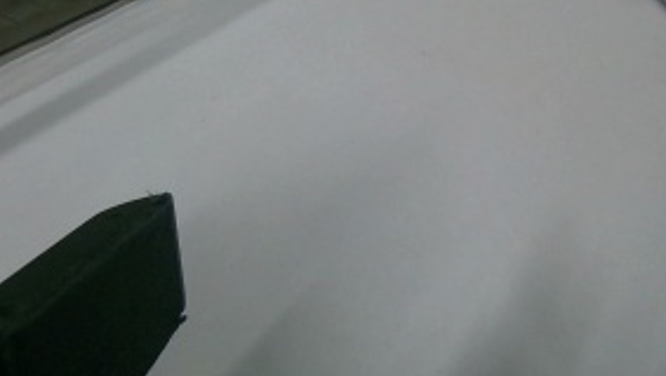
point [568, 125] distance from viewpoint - 17 cm
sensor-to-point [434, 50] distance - 19 cm
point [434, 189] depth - 15 cm
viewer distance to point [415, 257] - 14 cm
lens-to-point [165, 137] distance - 16 cm
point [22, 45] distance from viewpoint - 17 cm
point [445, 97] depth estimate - 17 cm
